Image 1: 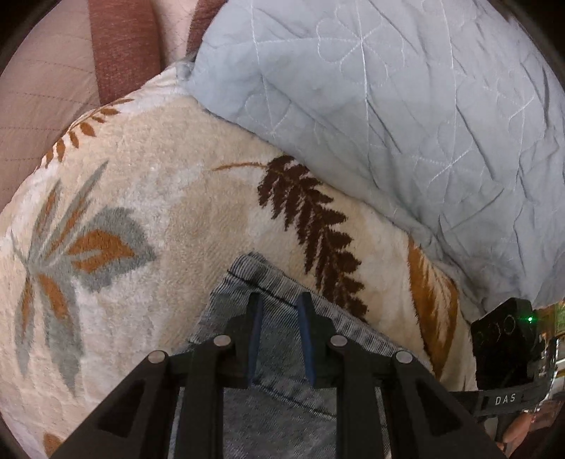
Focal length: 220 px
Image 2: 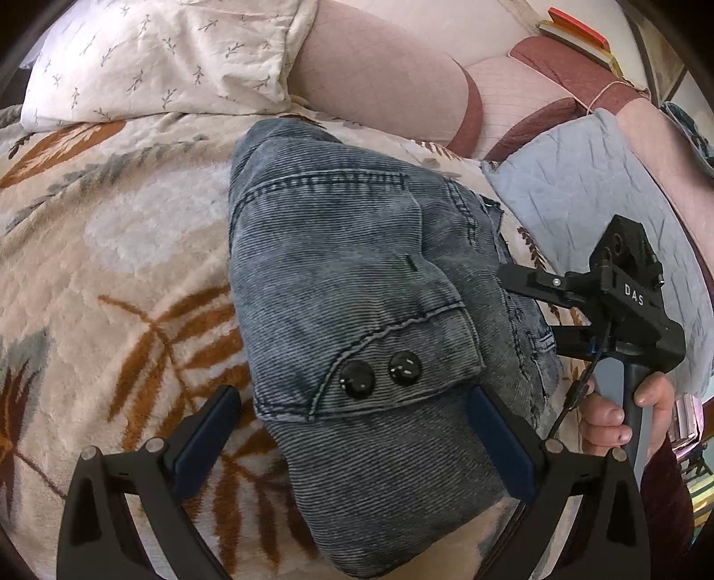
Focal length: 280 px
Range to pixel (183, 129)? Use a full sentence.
The camera sees pixel (183, 129) at a depth of 181mm.

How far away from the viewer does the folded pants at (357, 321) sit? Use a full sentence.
In this image, the depth of the folded pants at (357, 321) is roughly 101mm.

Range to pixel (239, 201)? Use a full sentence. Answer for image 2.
The photo places pixel (239, 201) at a depth of 115mm.

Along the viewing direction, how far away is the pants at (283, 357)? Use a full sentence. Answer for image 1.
The camera is separated from the pants at (283, 357) by 115mm.

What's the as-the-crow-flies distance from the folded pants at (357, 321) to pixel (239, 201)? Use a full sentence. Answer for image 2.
distance from the folded pants at (357, 321) to pixel (239, 201) is roughly 79mm

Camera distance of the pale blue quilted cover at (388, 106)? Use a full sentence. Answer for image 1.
The distance between the camera and the pale blue quilted cover at (388, 106) comes out to 131mm.

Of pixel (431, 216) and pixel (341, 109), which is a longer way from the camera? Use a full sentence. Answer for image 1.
Measured from the camera, the farther of pixel (431, 216) and pixel (341, 109) is pixel (431, 216).

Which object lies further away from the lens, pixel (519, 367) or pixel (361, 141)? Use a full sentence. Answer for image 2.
Depth comparison of pixel (519, 367) and pixel (361, 141): the farther is pixel (361, 141).

